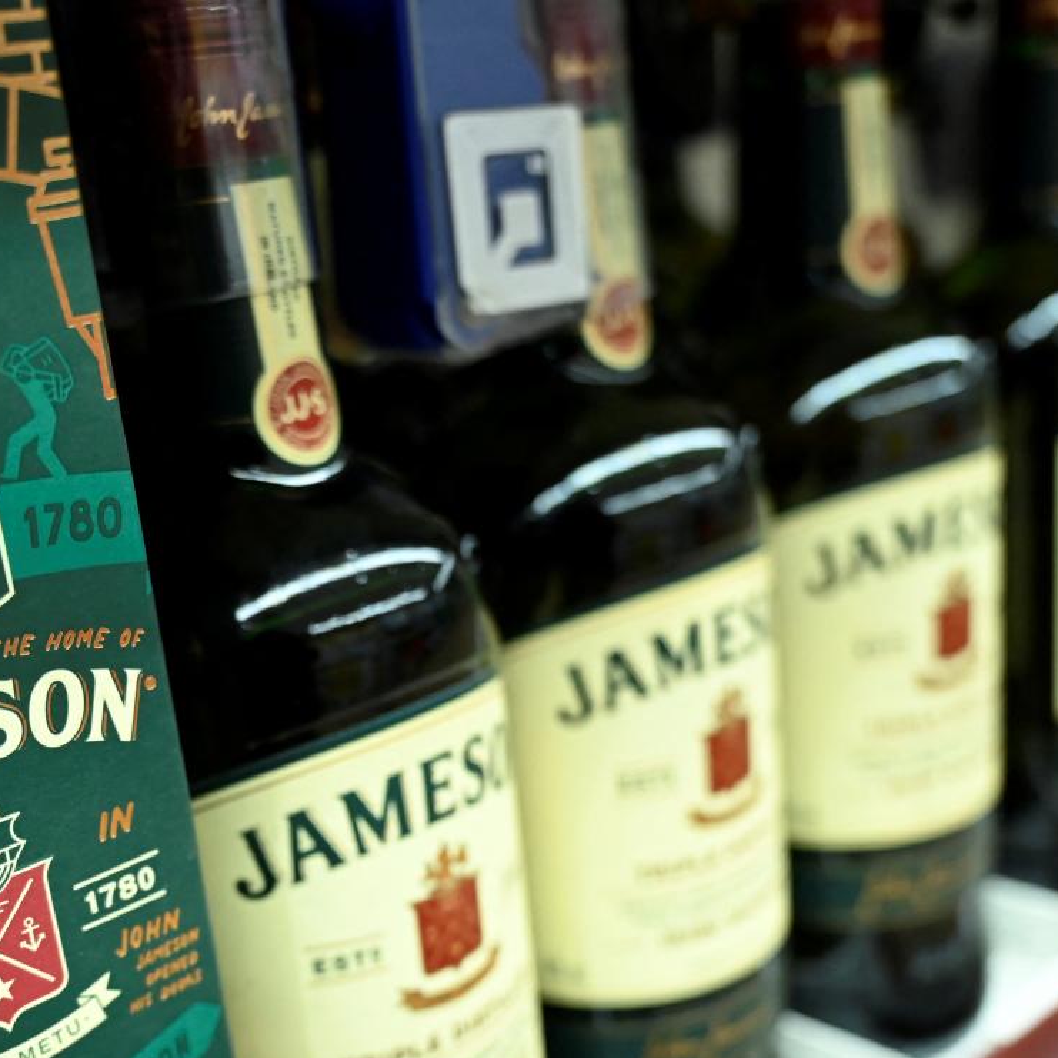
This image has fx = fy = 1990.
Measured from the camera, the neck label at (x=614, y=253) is 46 cm away.
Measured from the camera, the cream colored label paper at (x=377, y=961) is 41 cm away.
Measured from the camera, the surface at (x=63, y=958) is 35 cm away.
